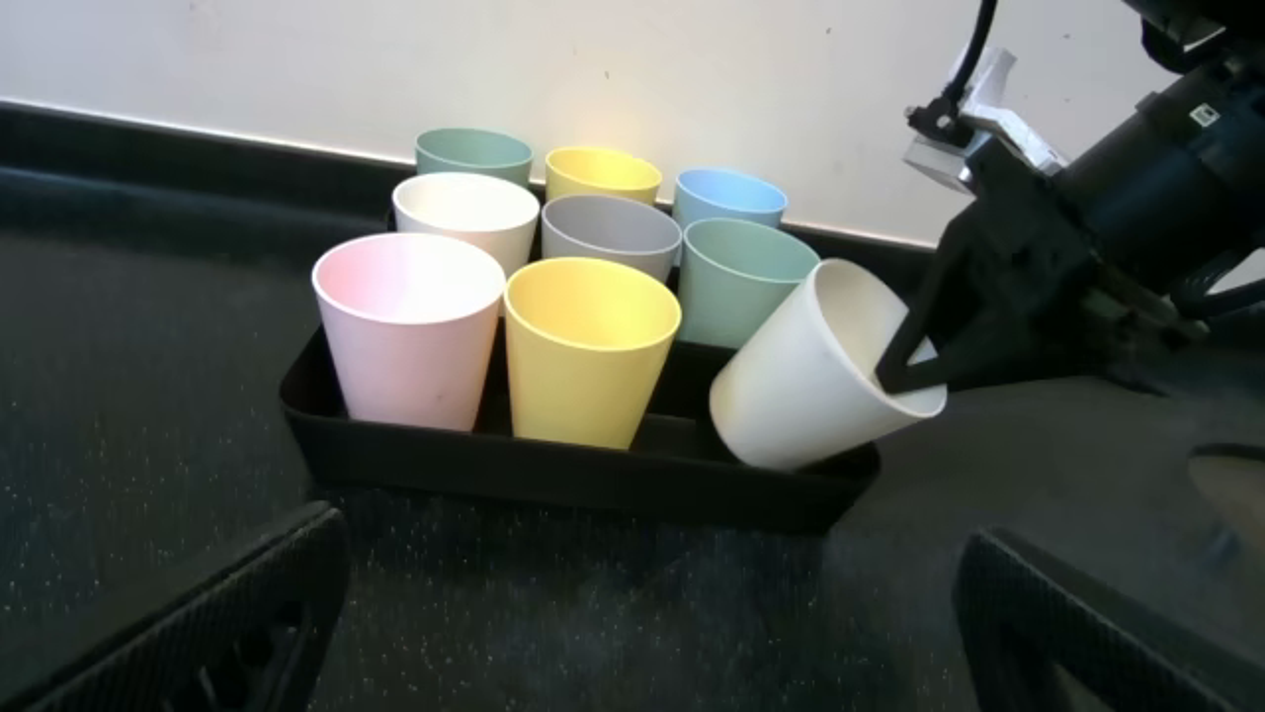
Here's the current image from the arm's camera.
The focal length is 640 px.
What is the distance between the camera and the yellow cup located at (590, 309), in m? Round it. 0.30 m.
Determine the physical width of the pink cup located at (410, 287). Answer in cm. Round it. 6 cm.
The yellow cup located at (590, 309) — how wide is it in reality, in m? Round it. 0.06 m.
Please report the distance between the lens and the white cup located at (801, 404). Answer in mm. 262 mm.
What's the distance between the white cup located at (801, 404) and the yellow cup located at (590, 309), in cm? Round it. 11 cm.
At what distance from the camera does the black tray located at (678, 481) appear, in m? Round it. 0.28 m.
